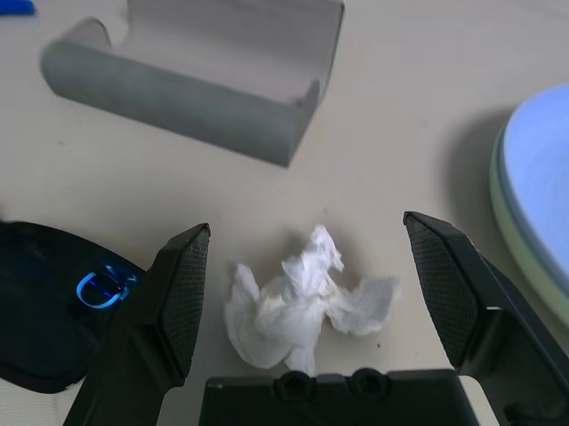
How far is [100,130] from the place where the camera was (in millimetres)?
206

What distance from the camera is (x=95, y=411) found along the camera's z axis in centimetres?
6.3

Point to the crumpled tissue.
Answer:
(302, 302)

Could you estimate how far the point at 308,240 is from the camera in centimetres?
17.3

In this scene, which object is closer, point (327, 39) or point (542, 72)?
point (327, 39)

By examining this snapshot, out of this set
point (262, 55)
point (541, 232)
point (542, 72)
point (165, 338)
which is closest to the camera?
point (165, 338)

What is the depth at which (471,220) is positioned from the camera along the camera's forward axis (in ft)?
0.620

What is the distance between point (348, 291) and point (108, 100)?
0.173 metres

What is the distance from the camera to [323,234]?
173mm

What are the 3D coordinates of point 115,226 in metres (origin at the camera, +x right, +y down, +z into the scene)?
(-0.079, 0.007, 0.169)

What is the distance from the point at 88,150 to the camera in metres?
0.196

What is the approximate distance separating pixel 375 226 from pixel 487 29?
273 mm

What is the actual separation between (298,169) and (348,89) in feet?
0.299

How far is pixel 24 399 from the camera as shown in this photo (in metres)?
0.124

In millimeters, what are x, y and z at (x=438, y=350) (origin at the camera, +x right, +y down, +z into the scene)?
(67, 58, 146)

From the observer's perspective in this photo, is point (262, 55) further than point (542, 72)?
No

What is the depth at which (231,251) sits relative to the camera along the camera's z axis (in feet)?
0.544
